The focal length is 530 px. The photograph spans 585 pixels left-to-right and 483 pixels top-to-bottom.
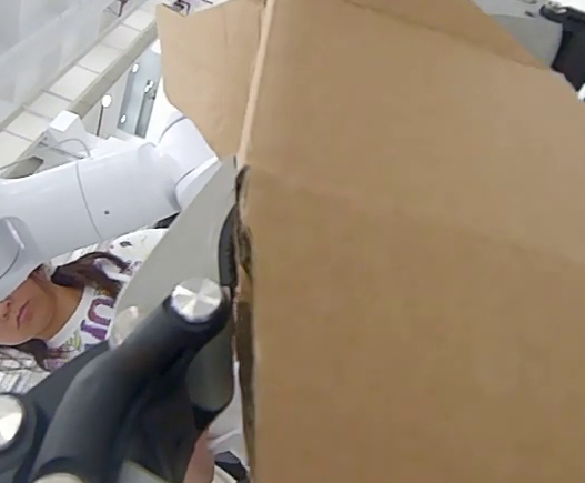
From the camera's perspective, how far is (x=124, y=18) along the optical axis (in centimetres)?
625.5

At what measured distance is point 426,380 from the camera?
6.6 cm

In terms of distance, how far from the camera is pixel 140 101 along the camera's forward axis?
236.06 inches

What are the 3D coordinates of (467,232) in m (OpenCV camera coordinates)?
(0.025, -0.001, 0.076)

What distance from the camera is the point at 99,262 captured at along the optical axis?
995mm

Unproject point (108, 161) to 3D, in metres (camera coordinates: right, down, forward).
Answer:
(-0.201, -0.087, 0.566)

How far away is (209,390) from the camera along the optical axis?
8.6 centimetres

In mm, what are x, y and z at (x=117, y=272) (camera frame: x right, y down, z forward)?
(-322, 54, 984)

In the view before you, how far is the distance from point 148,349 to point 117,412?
0.40 inches

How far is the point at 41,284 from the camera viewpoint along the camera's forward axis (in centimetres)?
93.3

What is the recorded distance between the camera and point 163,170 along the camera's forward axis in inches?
22.40

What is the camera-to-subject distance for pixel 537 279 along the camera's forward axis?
0.245 ft

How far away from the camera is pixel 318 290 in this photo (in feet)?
0.221

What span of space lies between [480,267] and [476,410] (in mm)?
19
